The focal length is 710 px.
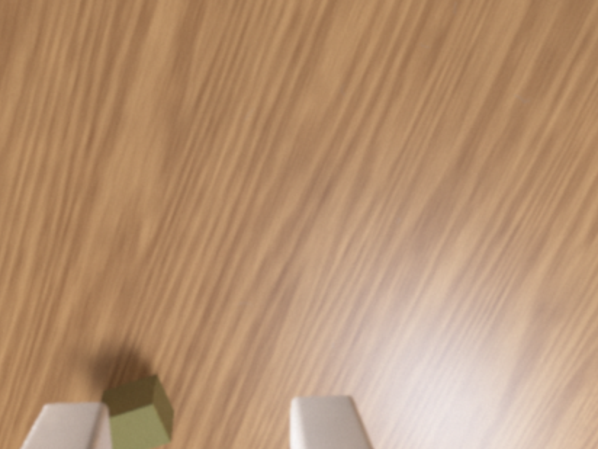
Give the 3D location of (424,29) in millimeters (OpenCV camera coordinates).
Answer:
(54, -84, 311)

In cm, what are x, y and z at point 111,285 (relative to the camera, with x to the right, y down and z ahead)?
(-9.1, 3.0, 34.1)

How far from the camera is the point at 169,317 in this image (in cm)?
35.0

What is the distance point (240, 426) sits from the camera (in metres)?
0.38

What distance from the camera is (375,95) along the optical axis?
0.32 meters

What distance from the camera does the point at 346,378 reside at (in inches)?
14.70

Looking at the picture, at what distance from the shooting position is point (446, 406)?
0.39 meters

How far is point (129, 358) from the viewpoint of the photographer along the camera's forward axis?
357 millimetres

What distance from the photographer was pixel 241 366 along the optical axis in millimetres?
365

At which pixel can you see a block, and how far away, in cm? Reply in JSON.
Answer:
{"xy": [138, 416], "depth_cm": 33.9}

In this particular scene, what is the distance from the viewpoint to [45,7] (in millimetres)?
292
